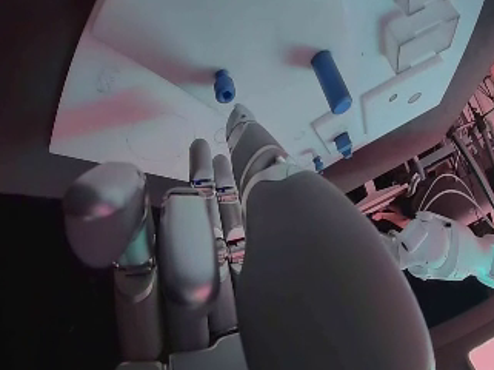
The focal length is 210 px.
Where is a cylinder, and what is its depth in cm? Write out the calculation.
Location: (334, 90)
Endpoints: (320, 53), (344, 111)
Span in pixels = sqrt((344 - 320)**2 + (111 - 53)**2) = 63 px
Real span ~ 4.1 cm
Depth = focal length * real span / span in pixels = 210 * 4.1 / 63 = 13.7 cm
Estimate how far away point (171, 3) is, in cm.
7.7
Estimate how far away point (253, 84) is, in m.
0.152
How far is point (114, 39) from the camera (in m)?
0.076
